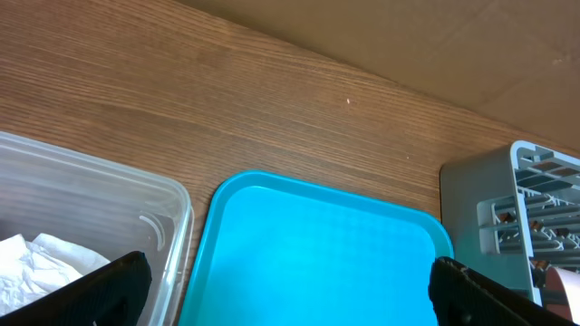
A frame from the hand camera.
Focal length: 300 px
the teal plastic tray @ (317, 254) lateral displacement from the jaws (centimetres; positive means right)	3.1
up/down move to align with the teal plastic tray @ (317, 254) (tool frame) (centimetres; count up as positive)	-16.5
